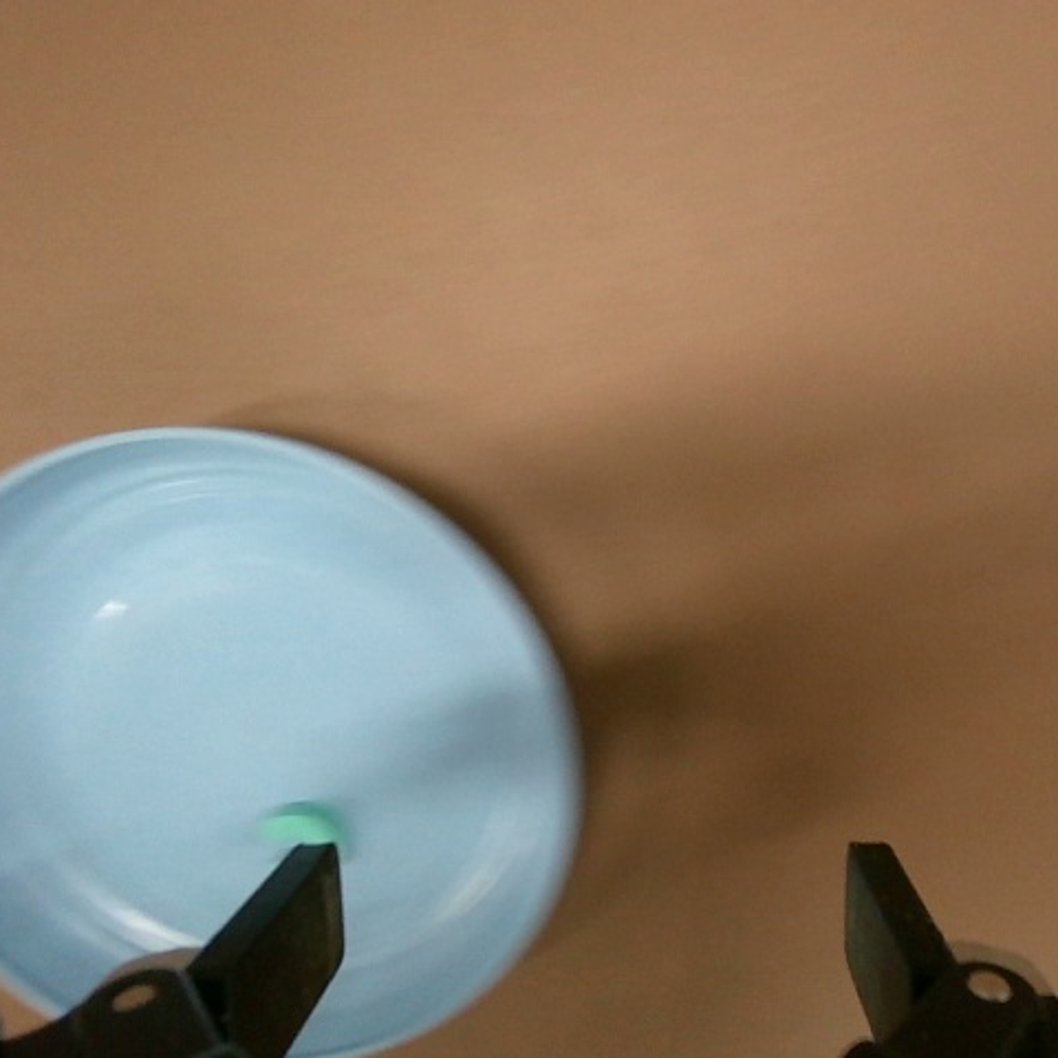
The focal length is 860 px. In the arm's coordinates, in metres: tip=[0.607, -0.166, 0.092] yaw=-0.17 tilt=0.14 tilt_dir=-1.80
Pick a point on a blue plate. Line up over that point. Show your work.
Blue plate: pixel (137, 660)
Going straight down, the gripper lands at: (618, 670)
Error right in the image ≈ -0.142 m
Error up in the image ≈ 0.007 m
Image right, in the arm's axes = (cos(yaw), sin(yaw)) = (cos(-0.17), sin(-0.17)) = (0.986, -0.169)
Image up, in the arm's axes = (-sin(yaw), cos(yaw)) = (0.169, 0.986)
Move = error right × image right + error up × image up = -0.142 × (0.986, -0.169) + 0.007 × (0.169, 0.986) = (-0.139, 0.031) m
Goal = tip + move = (0.607, -0.166) + (-0.139, 0.031) = (0.468, -0.135) m
Distance to move = √((-0.139)² + 0.031²) = 0.142 m
Lined up to begin with (within 0.02 m)? 0.142 ≥ 0.02, so no
